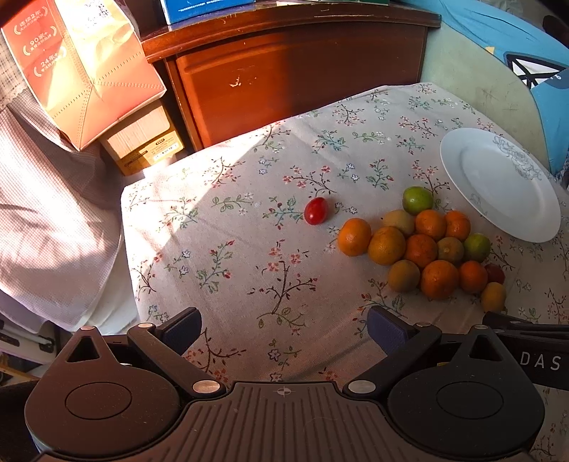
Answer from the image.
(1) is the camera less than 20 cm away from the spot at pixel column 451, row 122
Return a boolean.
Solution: False
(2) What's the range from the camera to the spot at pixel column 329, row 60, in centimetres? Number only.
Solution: 31.3
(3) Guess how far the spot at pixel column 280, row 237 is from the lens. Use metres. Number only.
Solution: 0.244
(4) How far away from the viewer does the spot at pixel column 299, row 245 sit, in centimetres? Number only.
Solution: 23.8
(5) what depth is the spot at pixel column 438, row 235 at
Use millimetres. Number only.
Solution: 212
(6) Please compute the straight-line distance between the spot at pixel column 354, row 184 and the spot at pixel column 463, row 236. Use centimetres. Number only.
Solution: 12.7
